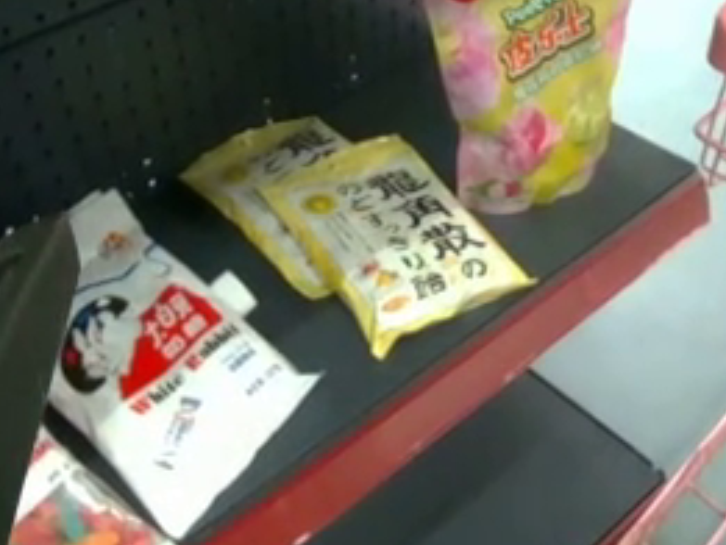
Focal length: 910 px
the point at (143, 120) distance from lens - 0.714 m
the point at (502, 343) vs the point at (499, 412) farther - The point at (499, 412)
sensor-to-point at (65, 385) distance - 0.553 m
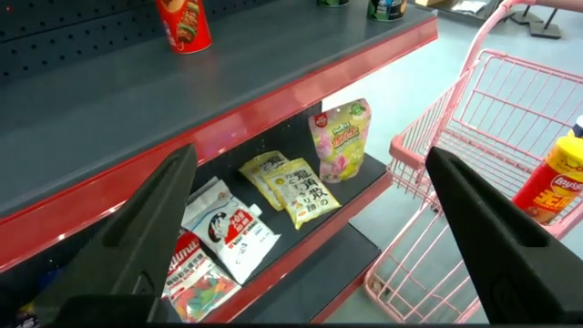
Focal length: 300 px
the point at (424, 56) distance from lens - 2.486 m
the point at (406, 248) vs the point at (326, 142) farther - The point at (406, 248)
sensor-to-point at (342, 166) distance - 0.778 m
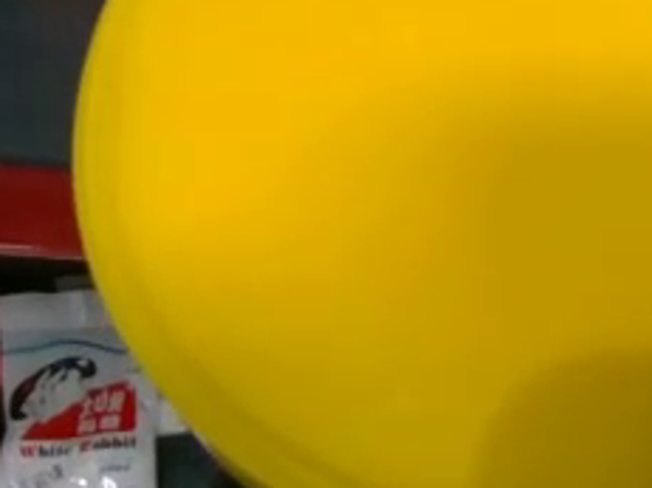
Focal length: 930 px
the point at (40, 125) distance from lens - 0.446 m
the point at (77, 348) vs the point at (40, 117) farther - The point at (77, 348)
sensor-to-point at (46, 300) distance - 0.850 m
